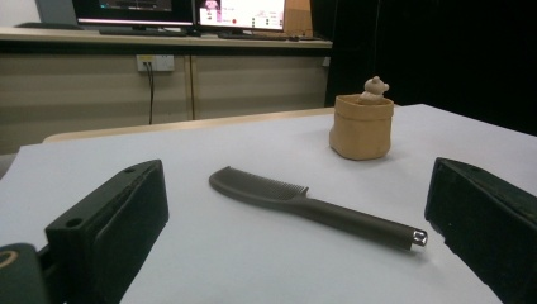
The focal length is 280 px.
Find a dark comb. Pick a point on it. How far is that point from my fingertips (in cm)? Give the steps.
Where the fingertips would meet: pixel (292, 170), depth: about 11.4 cm
Dark comb: pixel (310, 207), depth: about 25.3 cm
Forward = object depth - fingertip depth = 25.3 - 11.4 = 13.9 cm
Right of the fingertips: about 2.9 cm
Down from the fingertips: about 4.3 cm
Straight-line distance = sqrt(forward^2 + right^2 + down^2) = sqrt(13.9^2 + 2.9^2 + 4.3^2) = 14.8 cm
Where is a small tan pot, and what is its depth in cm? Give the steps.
Pixel: (360, 131)
Opposite edges: (334, 124), (391, 130)
Size in the image = sqrt((391 - 334)^2 + (130 - 124)^2) = 57 px
True size: about 7.6 cm
Distance = focal length * true size / size in the image = 280 * 7.6 / 57 = 37.3 cm
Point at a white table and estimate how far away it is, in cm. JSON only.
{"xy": [209, 260], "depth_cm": 21.0}
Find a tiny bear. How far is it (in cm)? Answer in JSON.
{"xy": [376, 89], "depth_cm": 38.0}
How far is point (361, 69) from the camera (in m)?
1.373
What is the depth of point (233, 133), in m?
0.443
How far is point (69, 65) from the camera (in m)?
1.169
